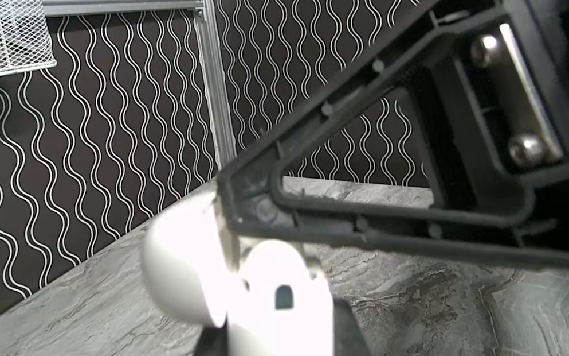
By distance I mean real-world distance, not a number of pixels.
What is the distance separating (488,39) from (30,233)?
71.6 centimetres

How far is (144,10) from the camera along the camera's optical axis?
757mm

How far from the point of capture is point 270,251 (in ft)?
0.293

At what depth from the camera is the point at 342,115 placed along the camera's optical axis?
8.9 cm

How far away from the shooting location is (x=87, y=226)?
2.334ft

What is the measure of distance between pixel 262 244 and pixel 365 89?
4.2 cm

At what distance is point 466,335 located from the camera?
0.425 meters

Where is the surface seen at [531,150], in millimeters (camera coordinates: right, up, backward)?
(50, 6, -78)

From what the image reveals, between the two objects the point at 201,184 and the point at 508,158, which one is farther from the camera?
the point at 201,184

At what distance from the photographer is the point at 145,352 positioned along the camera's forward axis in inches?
18.57

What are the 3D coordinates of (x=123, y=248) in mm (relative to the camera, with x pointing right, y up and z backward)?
(-274, -105, -687)

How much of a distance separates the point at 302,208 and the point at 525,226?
1.81 inches

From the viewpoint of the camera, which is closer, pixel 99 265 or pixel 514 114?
pixel 514 114

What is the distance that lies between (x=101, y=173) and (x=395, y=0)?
0.620 m

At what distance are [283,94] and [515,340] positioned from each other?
23.91 inches

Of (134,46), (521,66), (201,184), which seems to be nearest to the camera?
(521,66)

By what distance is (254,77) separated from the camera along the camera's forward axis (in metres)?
0.894

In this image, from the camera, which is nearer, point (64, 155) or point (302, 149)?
point (302, 149)

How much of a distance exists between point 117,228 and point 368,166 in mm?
511

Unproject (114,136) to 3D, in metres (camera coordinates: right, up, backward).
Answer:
(-0.327, 0.080, -0.740)

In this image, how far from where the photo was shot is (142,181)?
801mm

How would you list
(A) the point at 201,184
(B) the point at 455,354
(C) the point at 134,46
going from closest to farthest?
(B) the point at 455,354 → (C) the point at 134,46 → (A) the point at 201,184

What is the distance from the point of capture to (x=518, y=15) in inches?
2.99
